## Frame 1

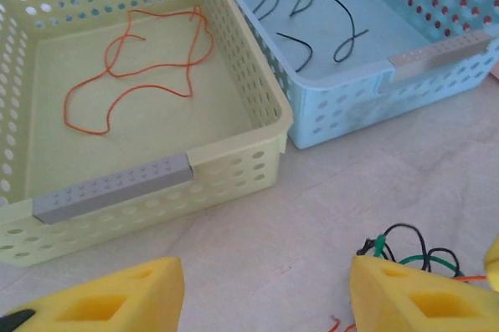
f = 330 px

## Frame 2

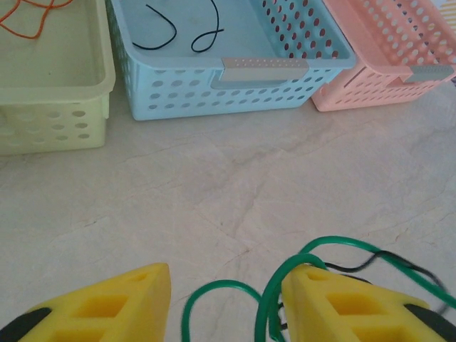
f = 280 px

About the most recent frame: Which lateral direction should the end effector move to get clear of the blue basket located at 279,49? left
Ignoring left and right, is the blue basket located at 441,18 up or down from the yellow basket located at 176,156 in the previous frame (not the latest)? up
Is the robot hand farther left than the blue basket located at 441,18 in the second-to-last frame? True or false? True
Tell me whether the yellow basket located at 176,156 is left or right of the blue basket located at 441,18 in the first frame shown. left
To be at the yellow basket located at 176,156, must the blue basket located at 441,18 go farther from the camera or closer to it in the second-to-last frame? closer
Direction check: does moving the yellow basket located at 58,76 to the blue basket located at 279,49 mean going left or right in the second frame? right
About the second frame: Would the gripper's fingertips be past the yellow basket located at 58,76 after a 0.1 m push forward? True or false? False
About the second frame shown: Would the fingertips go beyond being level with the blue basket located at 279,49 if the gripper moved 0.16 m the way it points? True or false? False
